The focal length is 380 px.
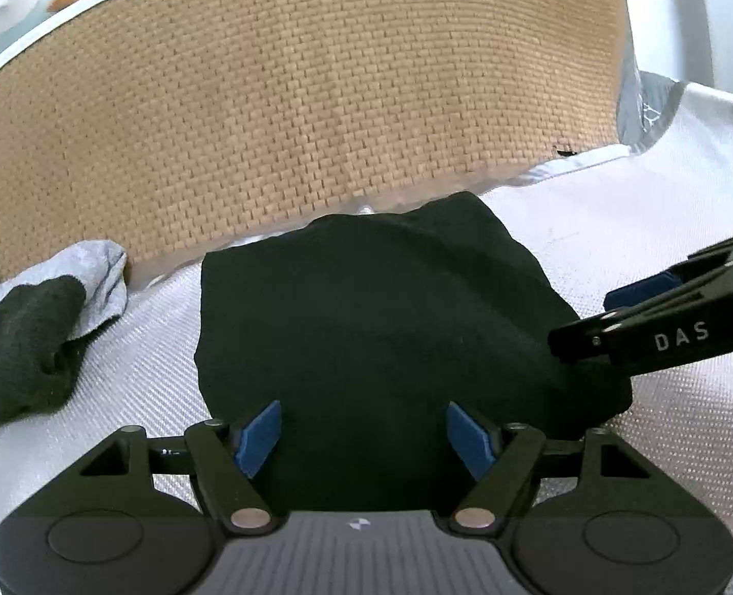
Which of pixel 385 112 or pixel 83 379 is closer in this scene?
pixel 83 379

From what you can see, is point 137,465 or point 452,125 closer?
point 137,465

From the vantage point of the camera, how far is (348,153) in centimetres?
41.1

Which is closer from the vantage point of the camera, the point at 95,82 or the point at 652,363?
the point at 652,363

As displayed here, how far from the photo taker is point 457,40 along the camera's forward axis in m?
0.39

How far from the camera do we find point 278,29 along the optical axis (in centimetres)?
34.3

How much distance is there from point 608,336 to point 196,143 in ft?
1.37

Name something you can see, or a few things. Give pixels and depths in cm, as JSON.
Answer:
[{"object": "wicker headboard", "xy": [289, 126], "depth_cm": 38.7}]

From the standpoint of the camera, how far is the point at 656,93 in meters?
0.46

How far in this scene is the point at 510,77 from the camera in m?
0.43

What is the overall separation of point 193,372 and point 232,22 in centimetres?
37.3

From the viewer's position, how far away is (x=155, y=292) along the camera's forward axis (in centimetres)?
38.0

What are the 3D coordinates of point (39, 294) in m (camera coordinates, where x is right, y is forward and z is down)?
(-0.304, 0.256, -0.008)

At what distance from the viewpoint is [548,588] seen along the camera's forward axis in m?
0.04

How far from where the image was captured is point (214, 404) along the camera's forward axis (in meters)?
0.17

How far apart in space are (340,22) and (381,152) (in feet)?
0.56

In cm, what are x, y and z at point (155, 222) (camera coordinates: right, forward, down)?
(-24.3, 38.6, -8.8)

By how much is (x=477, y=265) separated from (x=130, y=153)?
39.0cm
